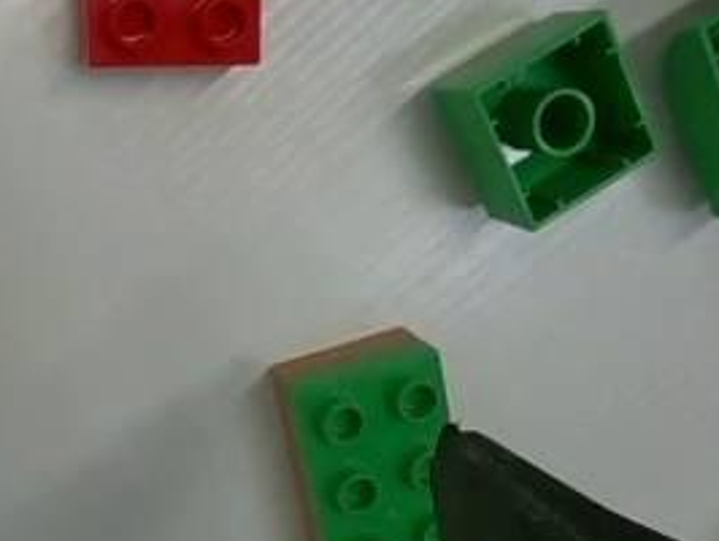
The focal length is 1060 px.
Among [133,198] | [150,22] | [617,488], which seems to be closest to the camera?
[150,22]

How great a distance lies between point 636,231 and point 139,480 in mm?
125

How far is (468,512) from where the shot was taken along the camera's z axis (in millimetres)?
134

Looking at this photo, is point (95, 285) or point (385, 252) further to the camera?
point (385, 252)

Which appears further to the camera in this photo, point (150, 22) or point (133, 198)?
point (133, 198)

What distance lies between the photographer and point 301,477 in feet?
0.729

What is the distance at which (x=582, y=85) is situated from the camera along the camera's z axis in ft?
0.734

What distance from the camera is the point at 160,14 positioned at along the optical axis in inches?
7.27

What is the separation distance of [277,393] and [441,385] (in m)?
0.035

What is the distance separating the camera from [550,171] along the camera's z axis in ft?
0.759

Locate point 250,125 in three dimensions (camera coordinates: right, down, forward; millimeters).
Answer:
(-22, -29, 215)

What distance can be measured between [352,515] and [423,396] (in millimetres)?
28

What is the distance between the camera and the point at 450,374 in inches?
9.56

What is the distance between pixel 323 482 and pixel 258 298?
0.133 ft

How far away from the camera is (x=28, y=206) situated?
0.664 ft

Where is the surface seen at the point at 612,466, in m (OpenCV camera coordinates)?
(0.060, 0.047, 0.263)

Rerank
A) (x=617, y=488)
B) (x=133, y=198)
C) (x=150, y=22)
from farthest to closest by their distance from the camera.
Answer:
(x=617, y=488), (x=133, y=198), (x=150, y=22)

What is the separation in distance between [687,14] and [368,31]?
73 mm

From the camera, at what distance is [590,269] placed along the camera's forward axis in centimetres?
25.0

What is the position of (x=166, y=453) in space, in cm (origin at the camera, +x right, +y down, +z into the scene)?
(-4.1, 3.9, 22.3)

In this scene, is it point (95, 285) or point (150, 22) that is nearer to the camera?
point (150, 22)

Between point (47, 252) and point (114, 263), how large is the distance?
0.014m

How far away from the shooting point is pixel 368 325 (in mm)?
233
